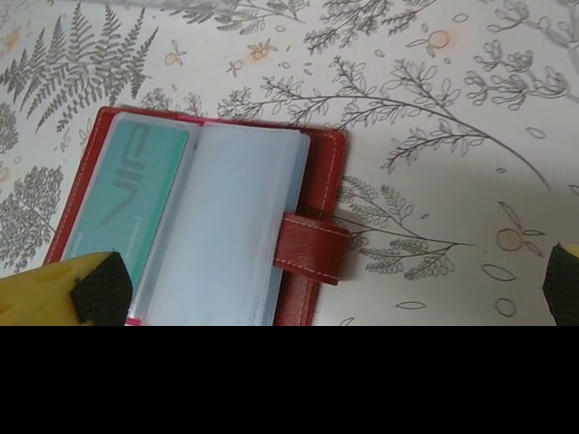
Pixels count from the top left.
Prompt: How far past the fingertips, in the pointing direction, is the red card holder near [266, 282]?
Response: 54 millimetres.

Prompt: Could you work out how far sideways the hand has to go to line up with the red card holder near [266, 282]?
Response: Left 27 millimetres.

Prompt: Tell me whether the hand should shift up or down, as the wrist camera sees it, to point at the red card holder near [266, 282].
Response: Down.

